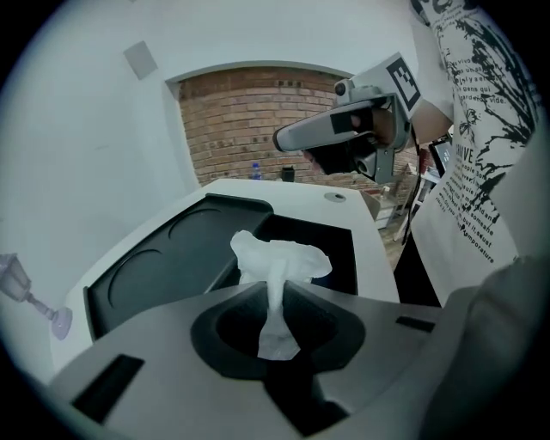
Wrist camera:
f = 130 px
the spot at [292, 122]/the spot at [182, 201] closer to camera	the spot at [182, 201]
the spot at [299, 186]/the spot at [270, 176] closer to camera	the spot at [299, 186]
sensor-to-spot at [189, 185] distance	95 cm
